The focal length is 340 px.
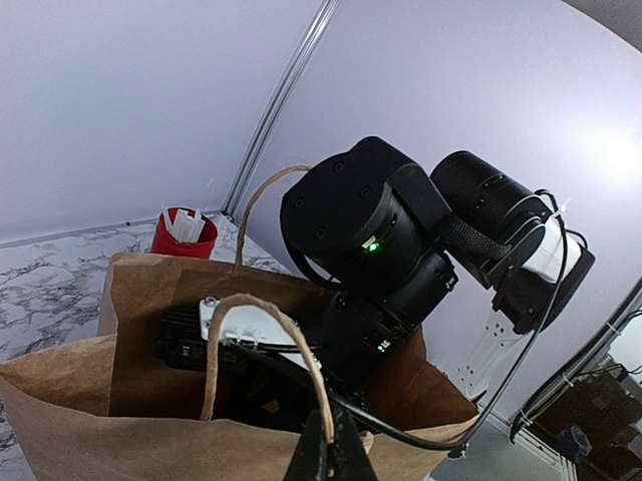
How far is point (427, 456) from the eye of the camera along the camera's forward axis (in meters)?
0.177

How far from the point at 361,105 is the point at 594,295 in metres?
0.711

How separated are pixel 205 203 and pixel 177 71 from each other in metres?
0.413

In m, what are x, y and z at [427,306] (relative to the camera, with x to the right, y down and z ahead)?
(0.064, 0.037, 0.207)

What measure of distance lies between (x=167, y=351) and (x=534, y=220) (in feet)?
0.744

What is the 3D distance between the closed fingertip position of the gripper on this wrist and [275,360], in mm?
97

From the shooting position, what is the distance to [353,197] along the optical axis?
153 mm

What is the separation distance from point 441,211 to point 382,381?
0.484 feet

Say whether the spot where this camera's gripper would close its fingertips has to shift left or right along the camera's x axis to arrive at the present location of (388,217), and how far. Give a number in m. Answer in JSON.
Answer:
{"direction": "right", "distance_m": 0.026}

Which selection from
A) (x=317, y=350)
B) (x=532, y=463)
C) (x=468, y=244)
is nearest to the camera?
(x=468, y=244)

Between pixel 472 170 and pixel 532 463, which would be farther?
pixel 532 463

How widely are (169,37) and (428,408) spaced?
0.698 meters

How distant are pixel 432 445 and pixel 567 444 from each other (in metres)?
2.668

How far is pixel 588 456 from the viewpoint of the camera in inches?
66.06

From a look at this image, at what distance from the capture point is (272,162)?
92.8 cm

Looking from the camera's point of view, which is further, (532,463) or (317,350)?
(532,463)

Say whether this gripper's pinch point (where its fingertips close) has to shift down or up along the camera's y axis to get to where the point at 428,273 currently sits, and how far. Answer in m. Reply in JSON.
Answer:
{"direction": "up", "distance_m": 0.038}

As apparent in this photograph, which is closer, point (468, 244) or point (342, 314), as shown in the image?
point (468, 244)

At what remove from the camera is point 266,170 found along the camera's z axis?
94.2 centimetres

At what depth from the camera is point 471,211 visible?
0.199m

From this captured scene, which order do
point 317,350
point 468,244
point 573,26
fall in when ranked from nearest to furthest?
1. point 468,244
2. point 317,350
3. point 573,26

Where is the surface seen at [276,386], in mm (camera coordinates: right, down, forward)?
(-31, 84, 191)

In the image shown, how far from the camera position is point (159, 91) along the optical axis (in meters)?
0.575

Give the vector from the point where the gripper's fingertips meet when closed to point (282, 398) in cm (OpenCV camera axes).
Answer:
(-2.7, 3.6, 9.3)

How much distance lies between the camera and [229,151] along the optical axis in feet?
2.849

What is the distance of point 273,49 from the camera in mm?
744

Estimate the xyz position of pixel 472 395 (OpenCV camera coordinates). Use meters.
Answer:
(0.239, 0.243, 0.486)
